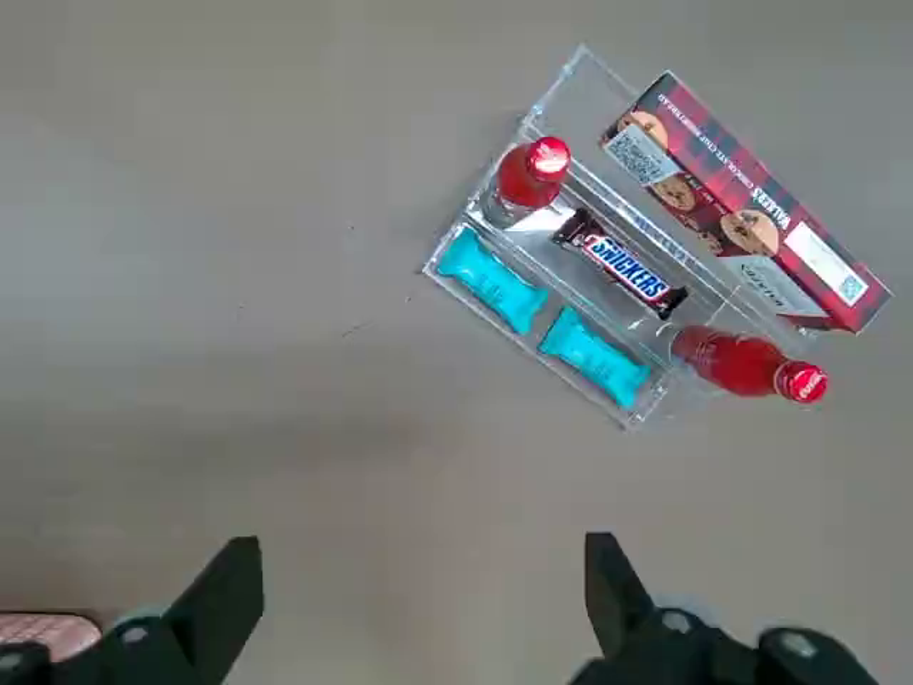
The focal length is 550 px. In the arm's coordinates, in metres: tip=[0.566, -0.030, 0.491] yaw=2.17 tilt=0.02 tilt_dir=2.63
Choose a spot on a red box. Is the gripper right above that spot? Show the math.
Red box: pixel (741, 199)
Spot straight below the gripper: (443, 348)
Gap right in the picture ≈ 0.216 m
Gap up in the picture ≈ 0.131 m
Picture right, in the arm's axes = (cos(yaw), sin(yaw)) = (cos(2.17), sin(2.17)) = (-0.564, 0.826)
Picture up, in the arm's axes = (-sin(yaw), cos(yaw)) = (-0.826, -0.564)
Move = gap right × picture right + gap up × picture up = 0.216 × (-0.564, 0.826) + 0.131 × (-0.826, -0.564) = (-0.230, 0.105) m
Goal = tip + move = (0.566, -0.030) + (-0.230, 0.105) = (0.336, 0.075) m
Length of the move = √((-0.230)² + 0.105²) = 0.253 m
Lined up (within 0.02 m)? 0.253 ≥ 0.02, so no
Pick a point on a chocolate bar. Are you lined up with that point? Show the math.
Chocolate bar: pixel (621, 271)
Spot straight below the gripper: (443, 348)
Gap right in the picture ≈ 0.174 m
Gap up in the picture ≈ 0.083 m
Picture right, in the arm's axes = (cos(yaw), sin(yaw)) = (cos(2.17), sin(2.17)) = (-0.564, 0.826)
Picture up, in the arm's axes = (-sin(yaw), cos(yaw)) = (-0.826, -0.564)
Move = gap right × picture right + gap up × picture up = 0.174 × (-0.564, 0.826) + 0.083 × (-0.826, -0.564) = (-0.167, 0.097) m
Goal = tip + move = (0.566, -0.030) + (-0.167, 0.097) = (0.399, 0.067) m
Length of the move = √((-0.167)² + 0.097²) = 0.193 m
Lined up (within 0.02 m)? 0.193 ≥ 0.02, so no
